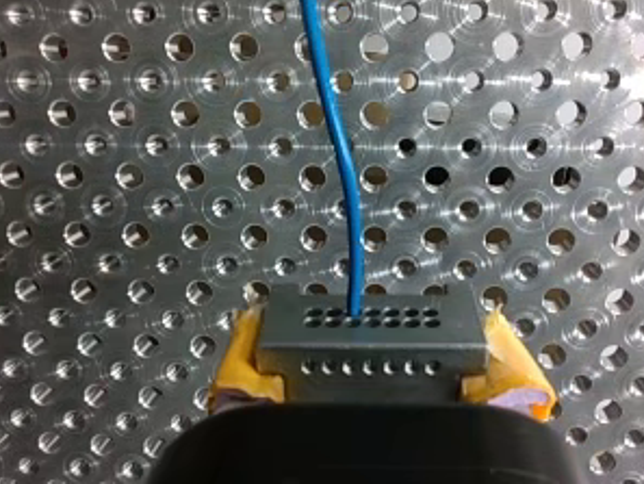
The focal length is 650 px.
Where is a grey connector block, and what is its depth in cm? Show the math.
Pixel: (395, 354)
Edges: (259, 343), (486, 349)
Apparent span = sqrt((486 - 259)^2 + (349 - 343)^2) = 227 px
Actual span: about 4.3 cm
Distance from the camera = focal length * actual span / apparent span = 650 * 4.3 / 227 = 12.3 cm
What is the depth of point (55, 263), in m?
0.225
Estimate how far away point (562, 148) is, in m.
0.203
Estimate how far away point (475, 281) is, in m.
0.216
